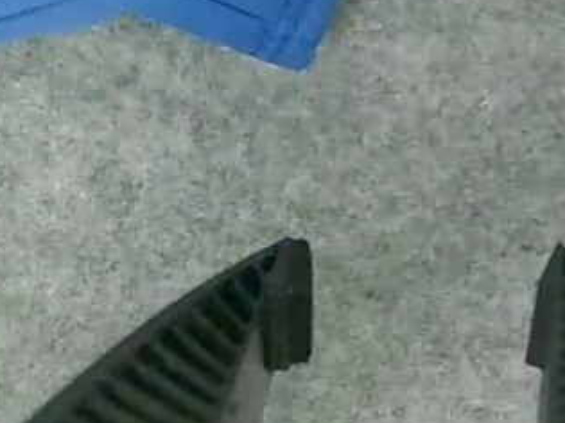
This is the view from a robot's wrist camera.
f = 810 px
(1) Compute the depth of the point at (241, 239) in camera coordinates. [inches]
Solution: The depth is 10.6 in.
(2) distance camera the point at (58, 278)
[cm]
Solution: 26.9 cm.
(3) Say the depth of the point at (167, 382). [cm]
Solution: 10.2 cm.
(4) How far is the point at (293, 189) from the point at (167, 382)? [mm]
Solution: Roughly 165 mm.
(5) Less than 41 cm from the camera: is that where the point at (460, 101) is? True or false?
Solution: true
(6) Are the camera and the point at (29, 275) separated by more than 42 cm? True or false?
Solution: false
